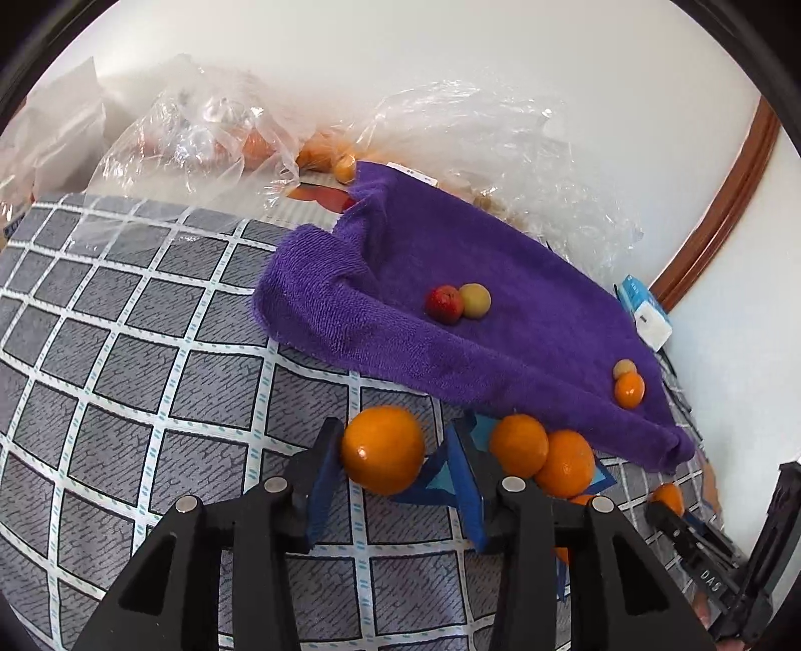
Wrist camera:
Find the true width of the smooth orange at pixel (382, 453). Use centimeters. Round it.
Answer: 3 centimeters
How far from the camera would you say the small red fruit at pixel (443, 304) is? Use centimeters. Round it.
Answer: 18 centimeters
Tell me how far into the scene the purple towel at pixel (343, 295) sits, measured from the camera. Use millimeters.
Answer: 122 millimeters
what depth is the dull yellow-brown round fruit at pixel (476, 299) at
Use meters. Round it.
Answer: 0.19 meters
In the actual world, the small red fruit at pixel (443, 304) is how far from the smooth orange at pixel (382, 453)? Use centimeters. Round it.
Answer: 11 centimeters
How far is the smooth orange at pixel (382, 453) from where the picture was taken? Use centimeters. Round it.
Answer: 10 centimeters
